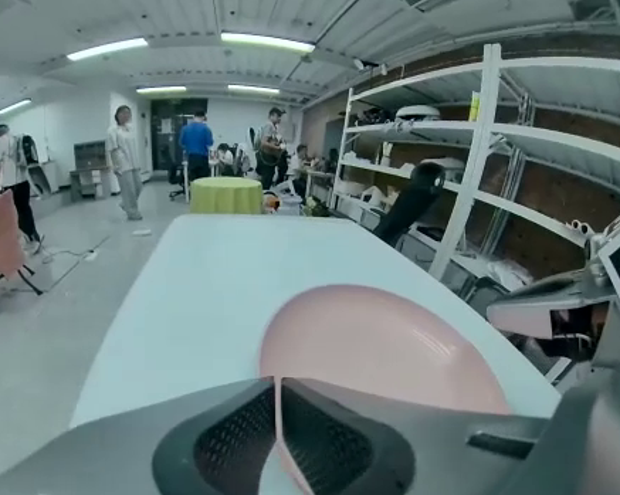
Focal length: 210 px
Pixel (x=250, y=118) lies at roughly 5.9m from the camera.
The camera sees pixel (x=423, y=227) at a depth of 1.7m.
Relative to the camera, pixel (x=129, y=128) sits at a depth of 2.2m.
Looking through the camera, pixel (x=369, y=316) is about 0.3m away.
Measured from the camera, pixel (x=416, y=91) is 1.9m away.
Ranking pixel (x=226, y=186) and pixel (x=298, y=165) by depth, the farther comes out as pixel (x=298, y=165).
